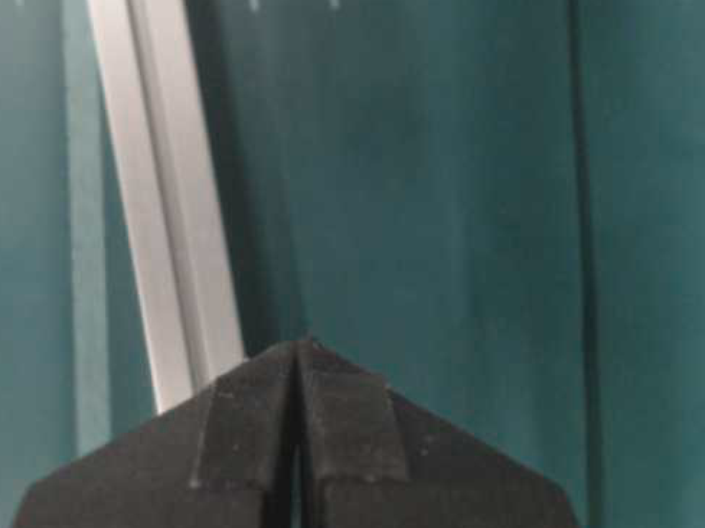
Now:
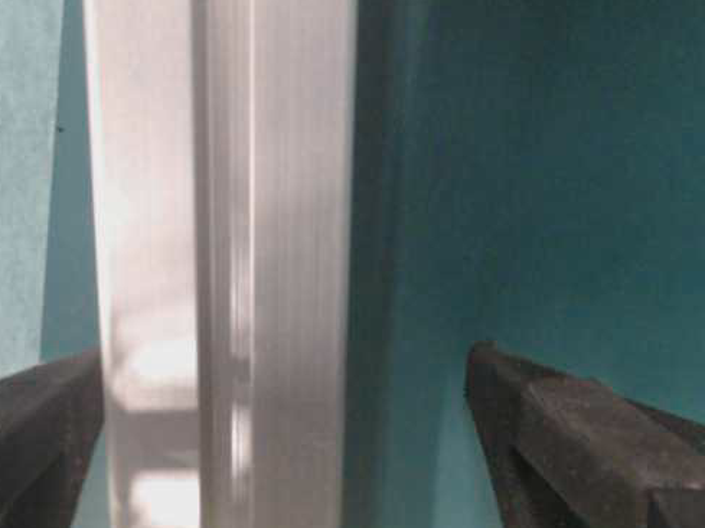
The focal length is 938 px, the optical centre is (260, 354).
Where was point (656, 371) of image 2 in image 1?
[400, 301]
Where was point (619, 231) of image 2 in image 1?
[361, 235]
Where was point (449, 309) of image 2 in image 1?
[289, 287]
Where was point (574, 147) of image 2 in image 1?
[329, 201]
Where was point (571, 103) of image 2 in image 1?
[322, 181]
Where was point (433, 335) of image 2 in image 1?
[284, 301]
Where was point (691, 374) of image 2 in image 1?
[417, 300]
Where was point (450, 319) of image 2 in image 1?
[291, 291]
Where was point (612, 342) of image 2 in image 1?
[373, 290]
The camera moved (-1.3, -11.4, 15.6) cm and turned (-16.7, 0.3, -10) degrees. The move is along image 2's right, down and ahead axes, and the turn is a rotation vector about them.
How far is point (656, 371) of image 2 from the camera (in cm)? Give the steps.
In image 1: (400, 301)
Lens distortion: small
Corrected for the turn = (400, 301) rotated by (16.7, -0.3, 10) degrees = (435, 43)
Disparity in y = 43 - 371 = -328 px
Pixels from centre = 43 - 354 = -311 px
Depth = (focal length · move down - pixels from centre · move ahead) / disparity = (938 · (-11.4) - (-311) · 15.6) / (-328) = (-10693.2 - (-4851.6)) / (-328) = -5841.6 / (-328) = 17.8 cm
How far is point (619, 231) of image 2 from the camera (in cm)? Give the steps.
In image 1: (361, 235)
Lens distortion: small
Corrected for the turn = (361, 235) rotated by (16.7, -0.3, 10) degrees = (410, -39)
Disparity in y = -39 - 231 = -270 px
Pixels from centre = -39 - 354 = -393 px
Depth = (focal length · move down - pixels from centre · move ahead) / disparity = (938 · (-11.4) - (-393) · 15.6) / (-270) = (-10693.2 - (-6130.8)) / (-270) = -4562.4 / (-270) = 16.9 cm
